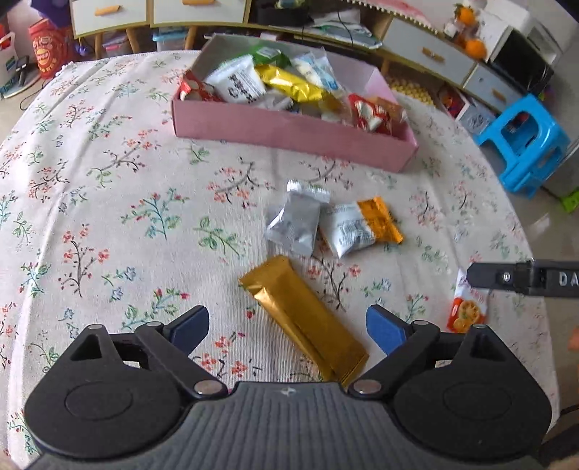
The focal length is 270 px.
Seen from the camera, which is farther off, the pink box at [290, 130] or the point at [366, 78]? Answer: The point at [366, 78] is more distant.
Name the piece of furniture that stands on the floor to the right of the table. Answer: A blue plastic stool
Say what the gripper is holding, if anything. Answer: Nothing
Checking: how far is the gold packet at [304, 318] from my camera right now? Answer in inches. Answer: It's roughly 6.6 in from the lens.
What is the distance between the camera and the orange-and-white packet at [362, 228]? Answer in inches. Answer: About 8.2 in.
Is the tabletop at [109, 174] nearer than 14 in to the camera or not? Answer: Yes.
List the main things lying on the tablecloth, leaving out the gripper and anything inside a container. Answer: A pink box, a long gold-brown packet, a silver packet, an orange-and-white packet, and a small red-and-white packet
